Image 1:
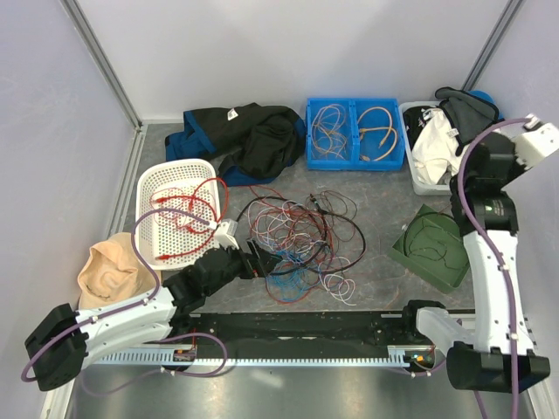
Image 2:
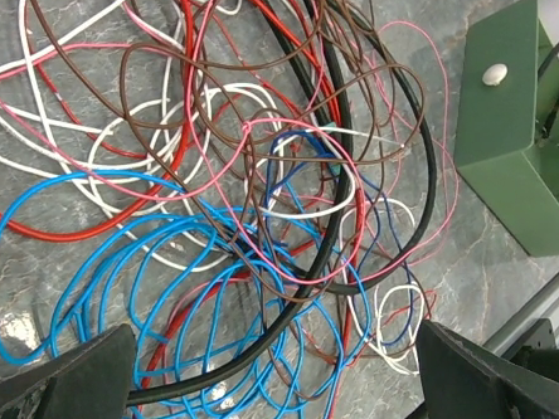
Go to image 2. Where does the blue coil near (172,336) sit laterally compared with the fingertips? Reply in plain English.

1.8 in to the left, approximately.

